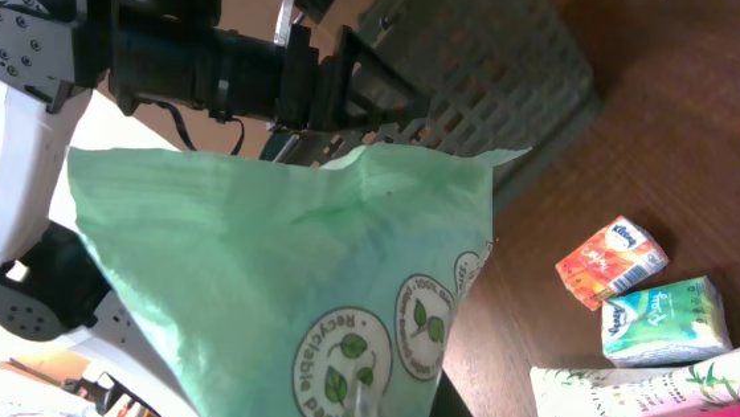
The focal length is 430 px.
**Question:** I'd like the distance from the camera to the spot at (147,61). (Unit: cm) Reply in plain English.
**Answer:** The z-distance from the camera to the spot at (147,61) is 27 centimeters.

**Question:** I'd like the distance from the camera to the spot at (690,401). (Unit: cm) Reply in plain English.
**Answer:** The z-distance from the camera to the spot at (690,401) is 26 centimeters.

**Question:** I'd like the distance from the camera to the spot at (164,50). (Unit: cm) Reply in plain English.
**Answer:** The z-distance from the camera to the spot at (164,50) is 27 centimeters.

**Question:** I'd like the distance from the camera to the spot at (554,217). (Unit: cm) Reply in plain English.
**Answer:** The z-distance from the camera to the spot at (554,217) is 50 centimeters.

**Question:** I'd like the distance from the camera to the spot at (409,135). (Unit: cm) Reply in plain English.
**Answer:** The z-distance from the camera to the spot at (409,135) is 50 centimeters.

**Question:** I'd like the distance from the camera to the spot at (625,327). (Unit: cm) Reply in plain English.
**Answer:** The z-distance from the camera to the spot at (625,327) is 33 centimeters.

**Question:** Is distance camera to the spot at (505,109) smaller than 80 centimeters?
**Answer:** yes

